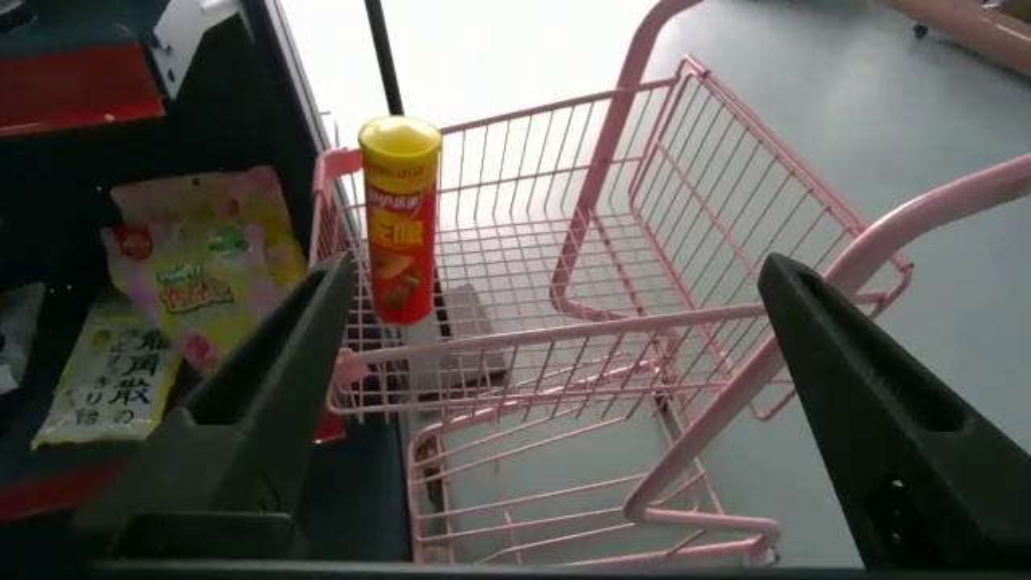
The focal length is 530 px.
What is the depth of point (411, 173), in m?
0.441
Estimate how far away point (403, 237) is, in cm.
48.9
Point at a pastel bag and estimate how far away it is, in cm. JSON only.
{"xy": [203, 256], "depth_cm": 54.7}
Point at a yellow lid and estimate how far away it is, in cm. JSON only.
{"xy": [400, 136], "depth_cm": 44.4}
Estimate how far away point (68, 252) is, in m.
0.716
